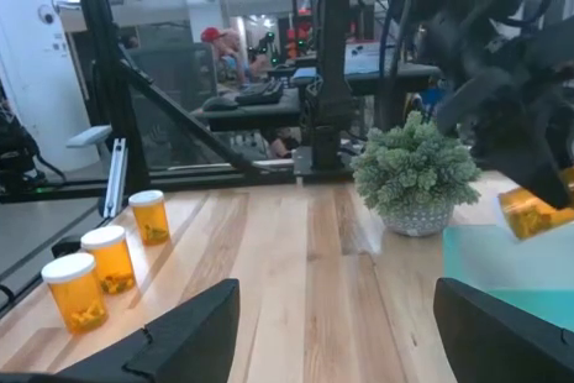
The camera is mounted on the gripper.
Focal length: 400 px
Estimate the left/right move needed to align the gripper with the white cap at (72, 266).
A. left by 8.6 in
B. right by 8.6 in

A.

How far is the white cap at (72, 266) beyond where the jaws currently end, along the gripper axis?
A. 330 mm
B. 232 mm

B.

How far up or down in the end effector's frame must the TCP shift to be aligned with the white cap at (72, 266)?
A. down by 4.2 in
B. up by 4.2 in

A.

